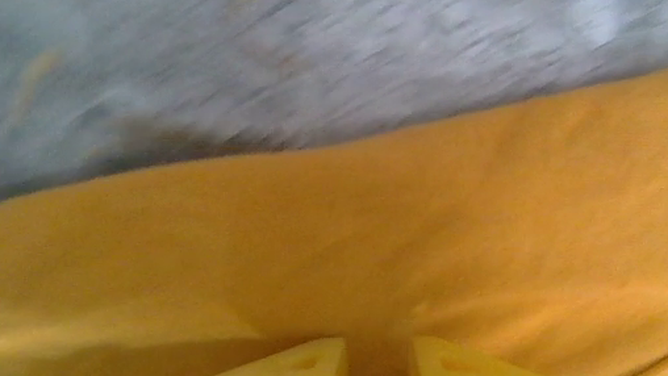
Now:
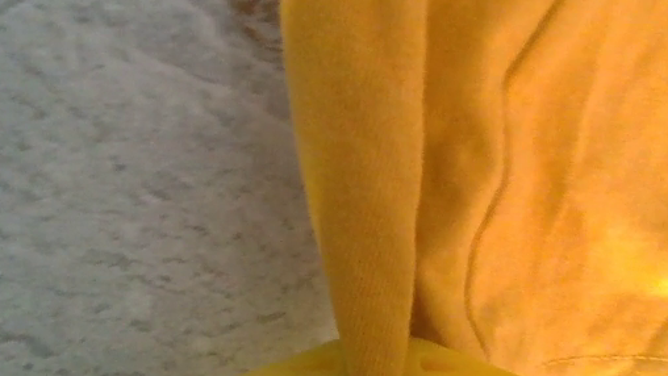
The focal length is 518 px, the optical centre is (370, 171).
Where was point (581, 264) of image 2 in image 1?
out of view
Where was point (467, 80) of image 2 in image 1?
out of view
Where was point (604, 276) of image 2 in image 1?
out of view
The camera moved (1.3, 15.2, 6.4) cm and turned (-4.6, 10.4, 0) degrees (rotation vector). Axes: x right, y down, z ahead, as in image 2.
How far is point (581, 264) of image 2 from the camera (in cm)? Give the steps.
Same point in image 1: out of view, so can't triangulate
Depth by eye: about 12.2 cm
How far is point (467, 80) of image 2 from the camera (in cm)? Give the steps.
Same point in image 1: out of view, so can't triangulate
Depth by eye: about 8.9 cm
